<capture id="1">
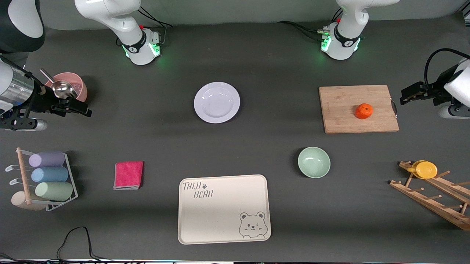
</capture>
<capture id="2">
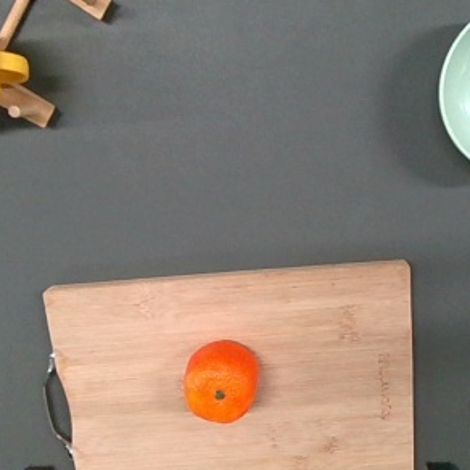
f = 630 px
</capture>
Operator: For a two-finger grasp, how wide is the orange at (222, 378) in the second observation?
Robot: That'd be about 0.063 metres.
